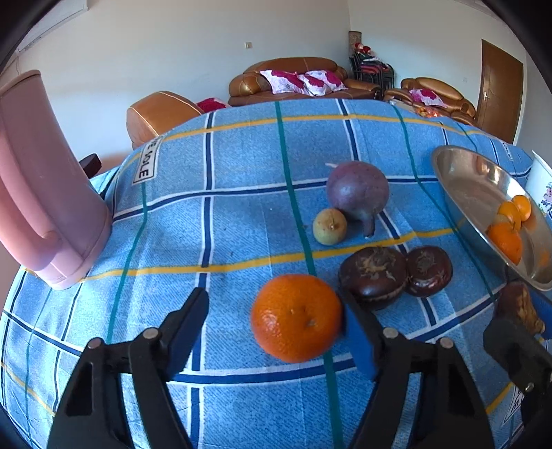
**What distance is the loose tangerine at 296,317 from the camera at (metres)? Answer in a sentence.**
The loose tangerine at 296,317 sits about 0.088m away.

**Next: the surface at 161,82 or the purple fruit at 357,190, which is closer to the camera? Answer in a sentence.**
That would be the purple fruit at 357,190.

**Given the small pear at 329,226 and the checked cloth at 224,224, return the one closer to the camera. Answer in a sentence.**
The small pear is nearer the lens.

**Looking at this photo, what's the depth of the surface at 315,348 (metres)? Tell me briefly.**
Approximately 0.088m.

